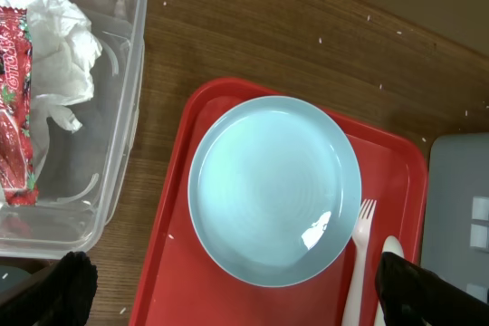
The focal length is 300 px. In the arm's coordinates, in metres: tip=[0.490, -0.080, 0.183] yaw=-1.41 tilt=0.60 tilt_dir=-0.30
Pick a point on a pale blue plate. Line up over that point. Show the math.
Pale blue plate: pixel (276, 188)
Where the gripper would land: (175, 213)
Error right in the picture ~ 0.101 m
Error up in the picture ~ 0.023 m
Picture right, in the arm's axes = (cos(yaw), sin(yaw)) = (cos(-1.41), sin(-1.41)) = (0.160, -0.987)
Picture up, in the arm's axes = (-sin(yaw), cos(yaw)) = (0.987, 0.160)
Move = error right * picture right + error up * picture up = 0.101 * (0.160, -0.987) + 0.023 * (0.987, 0.160) = (0.039, -0.096) m
New position = tip + move = (0.490, -0.080) + (0.039, -0.096) = (0.529, -0.176) m
Length of the move = sqrt(0.039**2 + (-0.096)**2) = 0.104 m
Lined up already (within 0.02 m)? 0.104 >= 0.02, so no
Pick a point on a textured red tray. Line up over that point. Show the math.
Textured red tray: pixel (190, 294)
Where the gripper would land: (175, 213)
Error right in the picture ~ 0.015 m
Error up in the picture ~ -0.077 m
Picture right, in the arm's axes = (cos(yaw), sin(yaw)) = (cos(-1.41), sin(-1.41)) = (0.160, -0.987)
Picture up, in the arm's axes = (-sin(yaw), cos(yaw)) = (0.987, 0.160)
Move = error right * picture right + error up * picture up = 0.015 * (0.160, -0.987) + (-0.077) * (0.987, 0.160) = (-0.074, -0.027) m
New position = tip + move = (0.490, -0.080) + (-0.074, -0.027) = (0.416, -0.107) m
Length of the move = sqrt((-0.074)**2 + (-0.027)**2) = 0.079 m
Lined up already (within 0.02 m)? 0.079 >= 0.02, so no
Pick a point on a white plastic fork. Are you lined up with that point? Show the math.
White plastic fork: pixel (360, 234)
Where the gripper would land: (175, 213)
Error right in the picture ~ 0.202 m
Error up in the picture ~ -0.026 m
Picture right, in the arm's axes = (cos(yaw), sin(yaw)) = (cos(-1.41), sin(-1.41)) = (0.160, -0.987)
Picture up, in the arm's axes = (-sin(yaw), cos(yaw)) = (0.987, 0.160)
Move = error right * picture right + error up * picture up = 0.202 * (0.160, -0.987) + (-0.026) * (0.987, 0.160) = (0.007, -0.204) m
New position = tip + move = (0.490, -0.080) + (0.007, -0.204) = (0.497, -0.284) m
Length of the move = sqrt(0.007**2 + (-0.204)**2) = 0.204 m
Lined up (within 0.02 m)? 0.204 >= 0.02, so no
